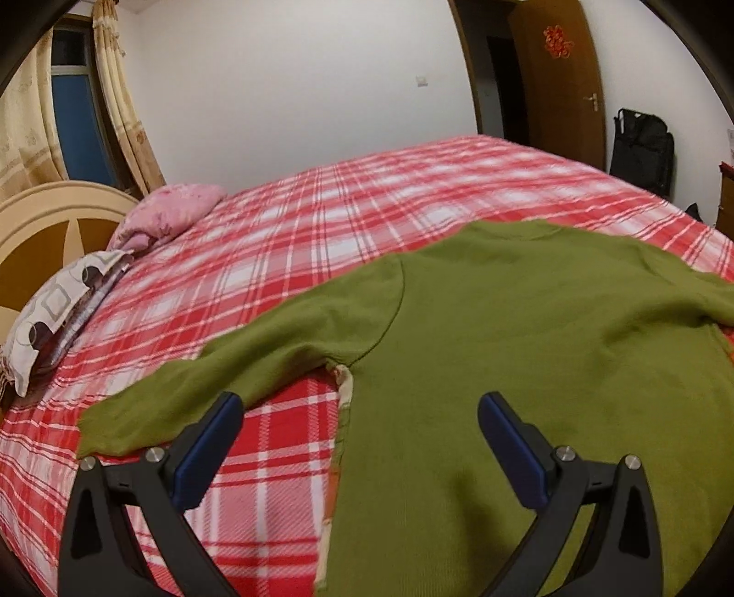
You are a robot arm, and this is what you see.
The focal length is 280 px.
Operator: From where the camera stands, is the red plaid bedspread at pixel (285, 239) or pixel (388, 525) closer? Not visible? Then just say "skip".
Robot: pixel (388, 525)
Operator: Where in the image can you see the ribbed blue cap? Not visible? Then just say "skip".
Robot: skip
